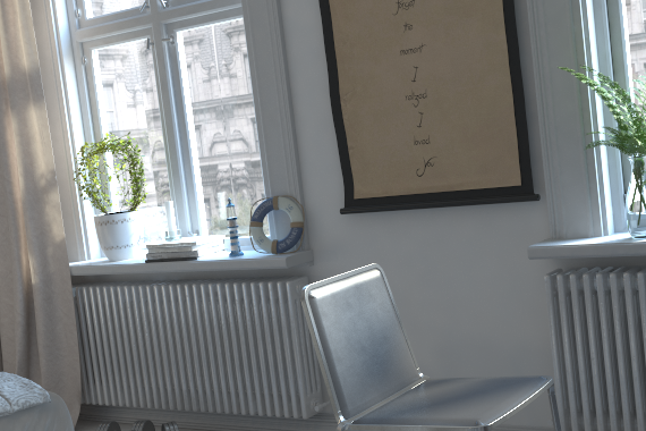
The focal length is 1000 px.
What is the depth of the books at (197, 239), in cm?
423.9
